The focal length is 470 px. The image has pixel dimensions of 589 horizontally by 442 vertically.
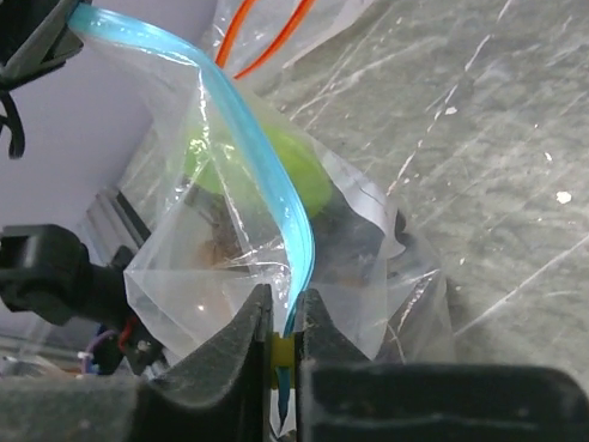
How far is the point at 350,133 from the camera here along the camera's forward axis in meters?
0.41

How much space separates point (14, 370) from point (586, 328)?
0.83 m

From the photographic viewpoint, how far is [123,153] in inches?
30.67

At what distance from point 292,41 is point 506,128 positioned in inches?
12.01

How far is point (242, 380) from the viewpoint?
75 millimetres

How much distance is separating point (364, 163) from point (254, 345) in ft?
1.01

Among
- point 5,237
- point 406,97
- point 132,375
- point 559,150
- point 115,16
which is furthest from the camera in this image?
point 132,375

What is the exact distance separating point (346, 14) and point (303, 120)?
0.10m

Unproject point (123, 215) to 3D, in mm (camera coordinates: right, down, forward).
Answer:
(-246, -8, 687)

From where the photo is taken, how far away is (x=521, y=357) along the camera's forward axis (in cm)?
24.6

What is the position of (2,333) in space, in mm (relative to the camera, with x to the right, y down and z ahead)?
(-484, 187, 783)

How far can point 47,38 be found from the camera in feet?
0.79

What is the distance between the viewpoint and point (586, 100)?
0.28 meters

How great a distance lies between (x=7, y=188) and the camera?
713 mm

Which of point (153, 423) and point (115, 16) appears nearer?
point (153, 423)

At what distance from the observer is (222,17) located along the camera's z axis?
57.2cm

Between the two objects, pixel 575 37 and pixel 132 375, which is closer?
pixel 575 37

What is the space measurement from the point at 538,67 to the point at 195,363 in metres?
0.31

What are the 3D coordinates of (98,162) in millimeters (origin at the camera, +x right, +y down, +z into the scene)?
(-313, -94, 765)

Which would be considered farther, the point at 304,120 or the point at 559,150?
the point at 304,120

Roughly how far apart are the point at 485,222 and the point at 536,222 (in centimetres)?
3.1

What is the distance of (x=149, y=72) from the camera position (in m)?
0.22

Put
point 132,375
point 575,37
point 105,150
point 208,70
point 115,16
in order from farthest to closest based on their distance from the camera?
1. point 105,150
2. point 132,375
3. point 575,37
4. point 115,16
5. point 208,70
